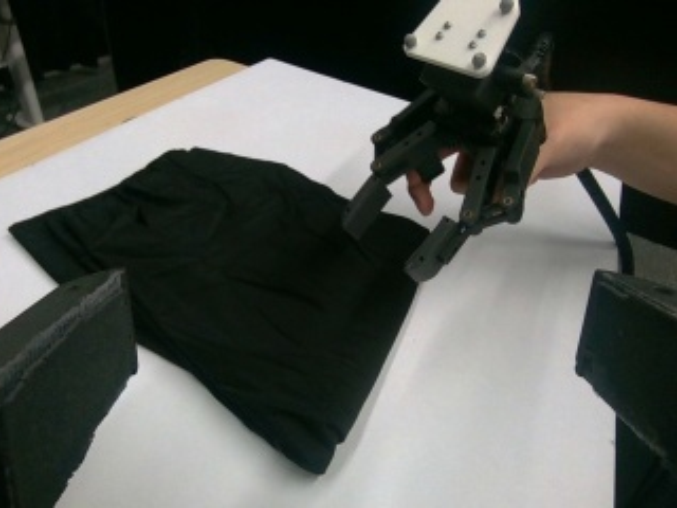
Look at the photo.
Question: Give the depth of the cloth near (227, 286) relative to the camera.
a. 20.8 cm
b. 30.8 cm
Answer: b

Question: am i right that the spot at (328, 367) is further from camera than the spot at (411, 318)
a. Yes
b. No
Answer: b

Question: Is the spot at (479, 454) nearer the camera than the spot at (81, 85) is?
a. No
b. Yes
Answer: b

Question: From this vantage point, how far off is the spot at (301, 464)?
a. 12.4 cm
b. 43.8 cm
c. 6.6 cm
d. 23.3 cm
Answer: d

